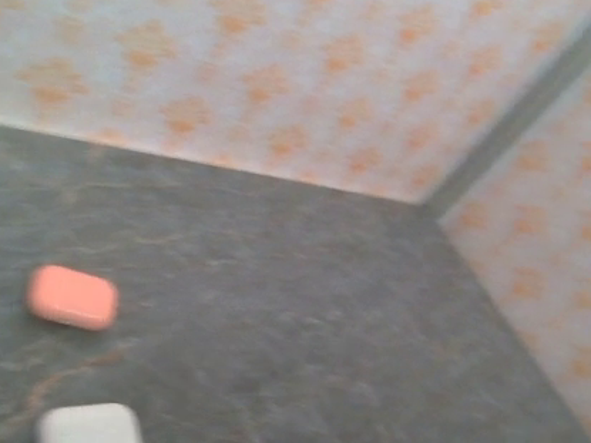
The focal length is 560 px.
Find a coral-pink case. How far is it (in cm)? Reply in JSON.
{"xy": [74, 296], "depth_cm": 39.8}
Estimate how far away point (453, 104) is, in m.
0.78
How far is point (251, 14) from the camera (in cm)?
54.6
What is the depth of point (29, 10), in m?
0.46
